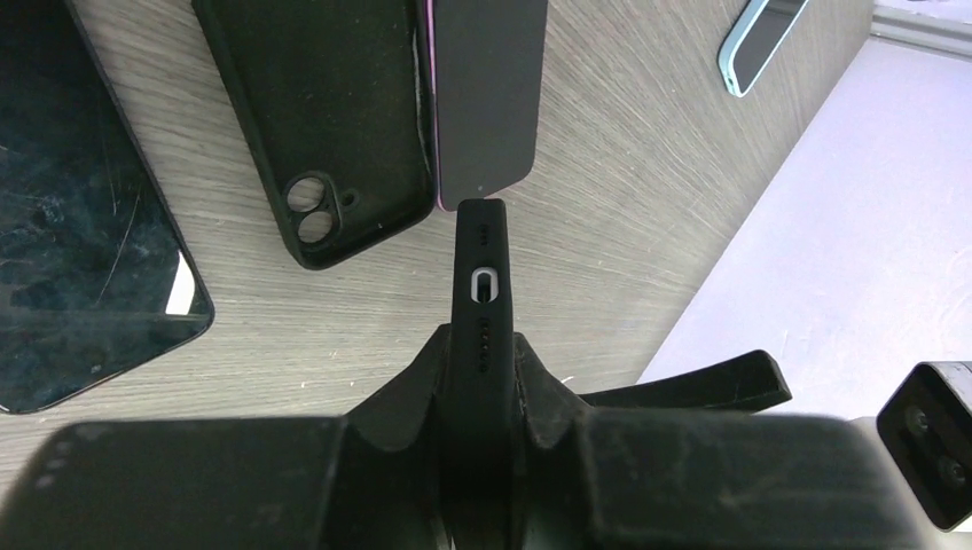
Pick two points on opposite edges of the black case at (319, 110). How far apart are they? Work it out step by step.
Real span: about 7.4 cm
Opposite edges: (247, 139), (419, 72)
Span in pixels = sqrt((419 - 247)^2 + (139 - 72)^2) = 185 px
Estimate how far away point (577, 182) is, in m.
0.35
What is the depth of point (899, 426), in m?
0.18
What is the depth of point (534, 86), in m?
0.26
